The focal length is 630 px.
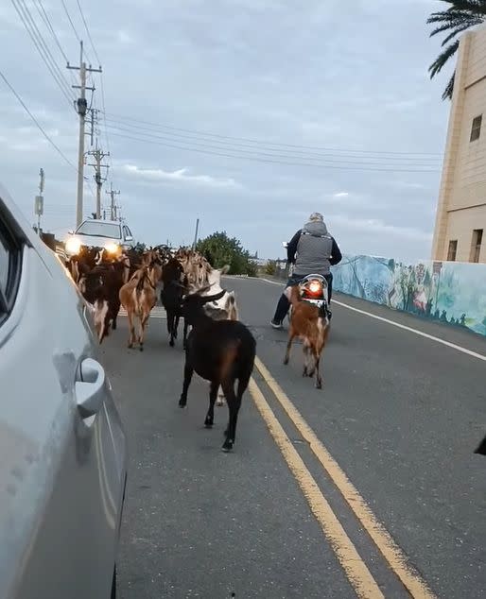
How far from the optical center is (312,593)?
3141 mm

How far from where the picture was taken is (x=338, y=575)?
10.9ft

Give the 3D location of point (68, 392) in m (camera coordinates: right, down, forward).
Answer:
(-0.45, 0.24, 1.61)

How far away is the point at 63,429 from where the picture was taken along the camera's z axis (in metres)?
1.48

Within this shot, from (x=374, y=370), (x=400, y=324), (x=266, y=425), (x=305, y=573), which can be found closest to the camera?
(x=305, y=573)

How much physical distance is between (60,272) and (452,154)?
31.5 meters

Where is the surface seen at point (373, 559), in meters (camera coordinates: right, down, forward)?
(0.72, 1.45, 3.50)

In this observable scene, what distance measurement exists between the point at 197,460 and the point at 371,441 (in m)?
1.66

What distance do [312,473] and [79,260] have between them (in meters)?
6.98

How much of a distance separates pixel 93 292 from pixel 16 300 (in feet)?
22.6

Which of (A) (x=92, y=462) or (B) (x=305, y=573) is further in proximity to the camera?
(B) (x=305, y=573)

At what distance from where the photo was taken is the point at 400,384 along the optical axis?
816 centimetres

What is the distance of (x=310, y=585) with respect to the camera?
127 inches

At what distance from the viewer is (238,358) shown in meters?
5.20

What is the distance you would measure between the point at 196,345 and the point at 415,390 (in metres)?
3.54

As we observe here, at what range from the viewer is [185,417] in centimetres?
602

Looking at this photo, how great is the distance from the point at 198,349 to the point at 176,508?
169cm

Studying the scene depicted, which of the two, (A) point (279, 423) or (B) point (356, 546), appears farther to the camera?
(A) point (279, 423)

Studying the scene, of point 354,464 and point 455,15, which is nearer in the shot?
point 354,464

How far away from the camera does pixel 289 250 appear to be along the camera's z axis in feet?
34.7

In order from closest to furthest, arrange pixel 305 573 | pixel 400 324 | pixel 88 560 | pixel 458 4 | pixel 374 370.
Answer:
pixel 88 560, pixel 305 573, pixel 374 370, pixel 400 324, pixel 458 4

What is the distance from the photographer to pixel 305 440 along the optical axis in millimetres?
5500

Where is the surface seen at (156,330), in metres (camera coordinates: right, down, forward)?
(-1.57, 0.56, 11.40)
